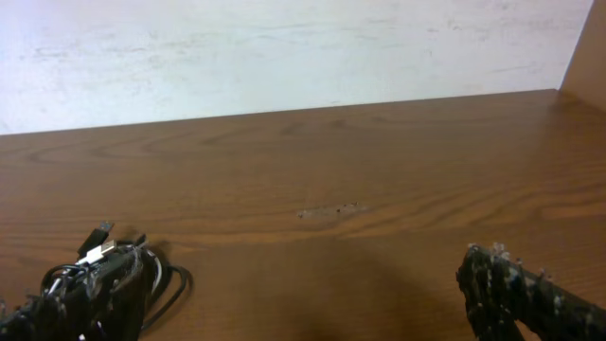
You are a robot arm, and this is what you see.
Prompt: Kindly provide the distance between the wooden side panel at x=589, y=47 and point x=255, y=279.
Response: 70.4 cm

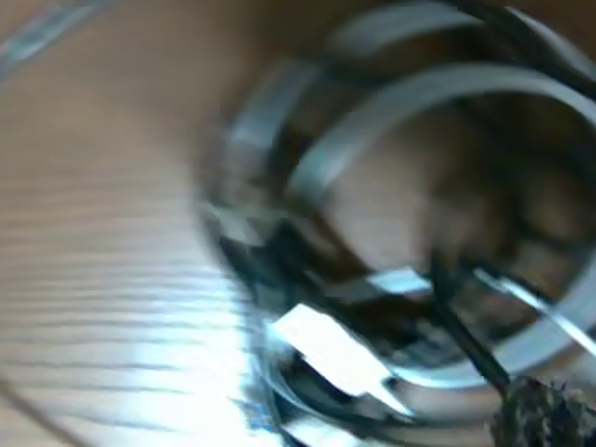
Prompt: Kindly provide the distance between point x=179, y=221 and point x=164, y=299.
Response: 2.6 cm

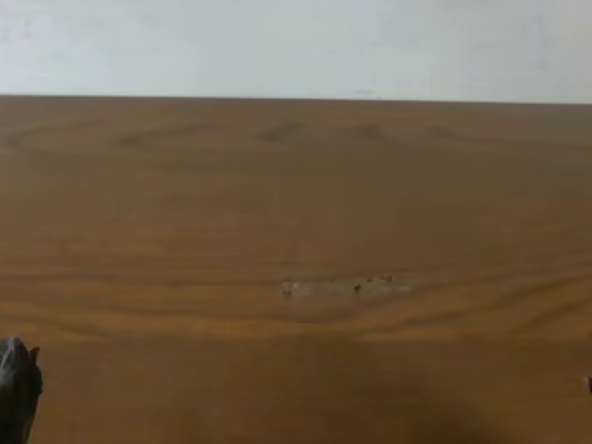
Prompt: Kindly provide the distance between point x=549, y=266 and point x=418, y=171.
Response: 14.3 cm

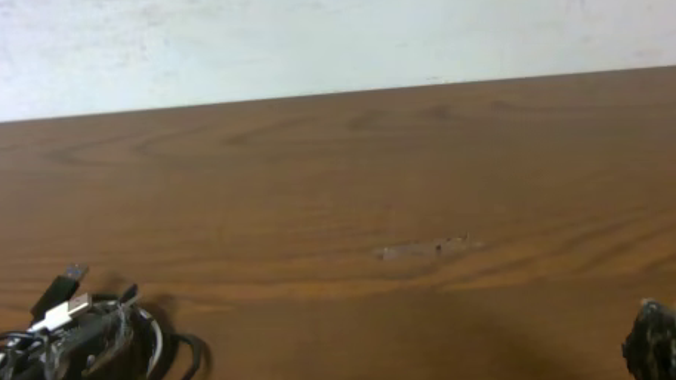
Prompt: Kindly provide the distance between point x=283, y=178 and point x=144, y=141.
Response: 19.8 cm

